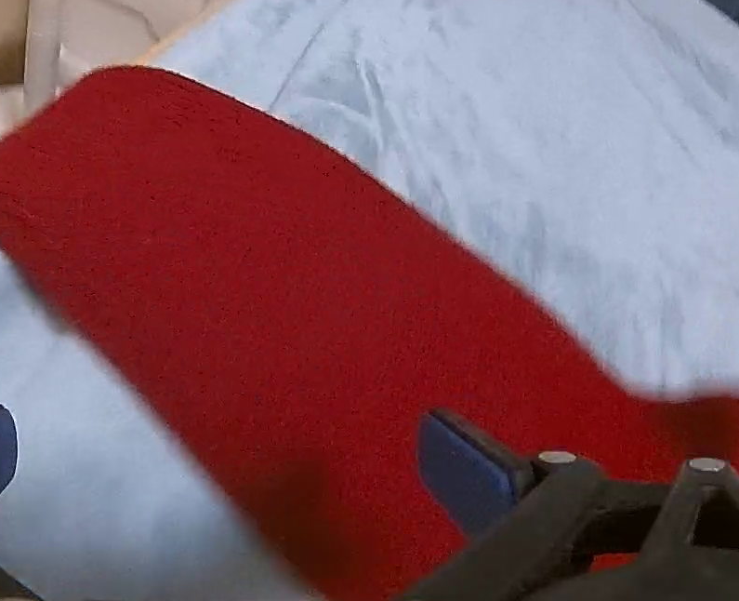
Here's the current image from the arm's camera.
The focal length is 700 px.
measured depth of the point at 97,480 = 0.19 meters
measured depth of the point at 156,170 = 0.27 meters
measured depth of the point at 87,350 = 0.22 meters
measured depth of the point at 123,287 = 0.24 meters
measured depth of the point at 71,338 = 0.22 meters
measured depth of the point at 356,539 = 0.22 meters
